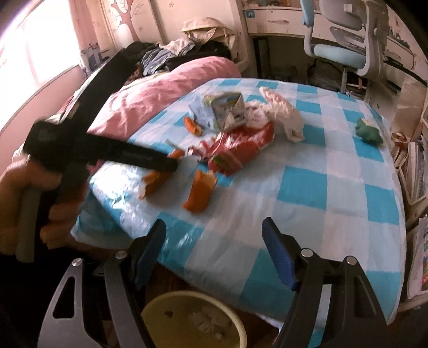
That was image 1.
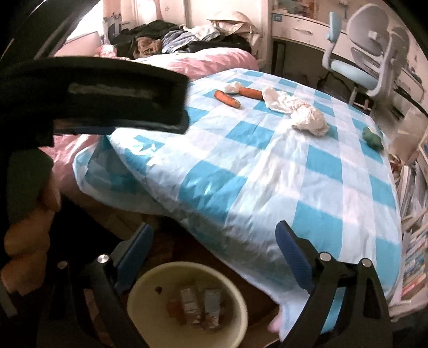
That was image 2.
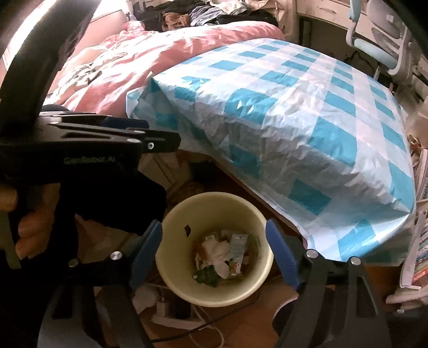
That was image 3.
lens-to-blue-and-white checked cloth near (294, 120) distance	15.8 cm
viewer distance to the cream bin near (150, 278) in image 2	25.8 cm
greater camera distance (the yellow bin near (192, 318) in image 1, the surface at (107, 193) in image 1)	the yellow bin near (192, 318) in image 1
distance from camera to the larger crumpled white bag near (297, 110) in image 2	23.4 cm
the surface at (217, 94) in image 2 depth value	29.1 cm
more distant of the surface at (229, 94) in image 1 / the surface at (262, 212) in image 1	the surface at (229, 94) in image 1
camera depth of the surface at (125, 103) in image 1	39.2 cm
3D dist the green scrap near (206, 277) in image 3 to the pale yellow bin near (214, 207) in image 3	20.6 cm
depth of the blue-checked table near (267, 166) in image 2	17.9 cm
